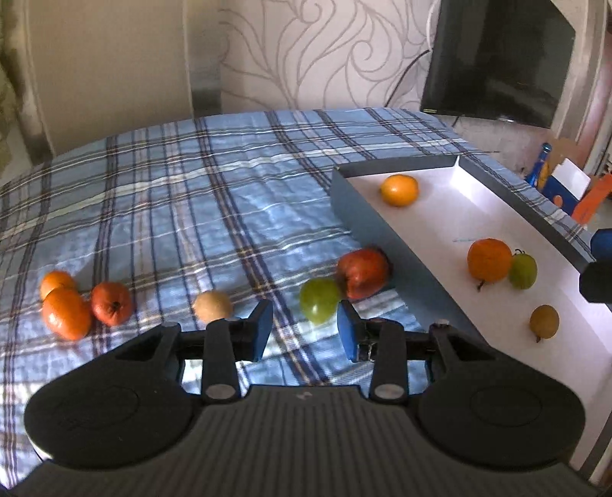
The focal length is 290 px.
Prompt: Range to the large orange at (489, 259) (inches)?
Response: 7.2 in

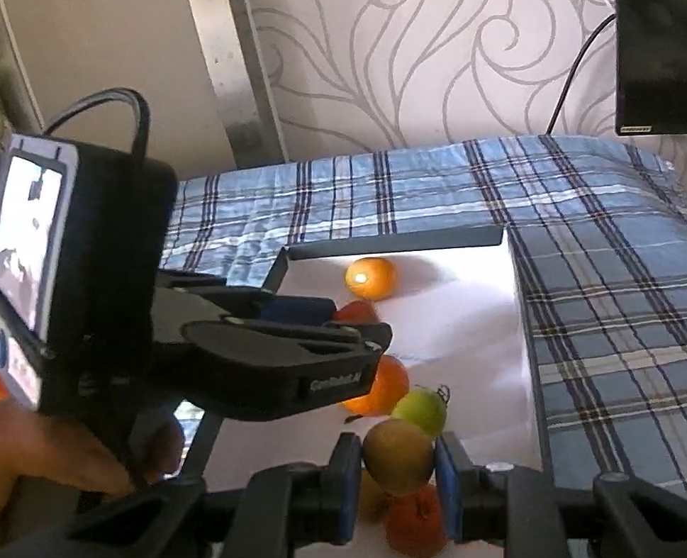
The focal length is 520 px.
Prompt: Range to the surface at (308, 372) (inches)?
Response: 7.0 in

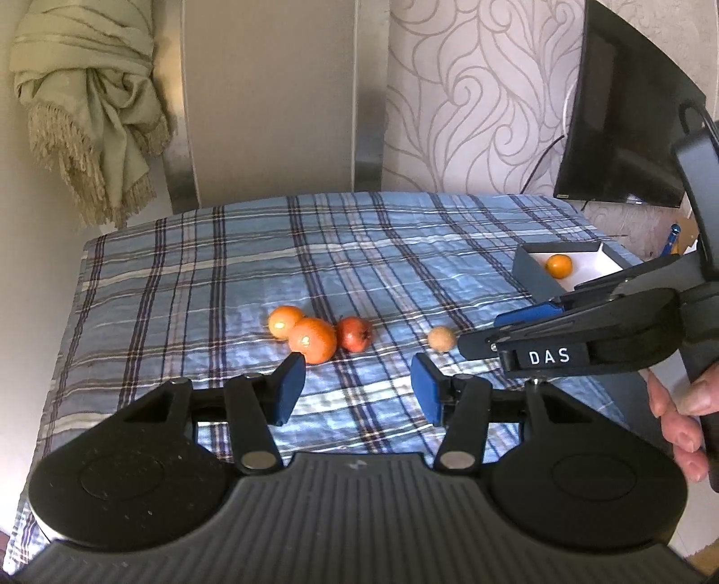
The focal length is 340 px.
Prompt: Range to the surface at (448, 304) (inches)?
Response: 13.5 in

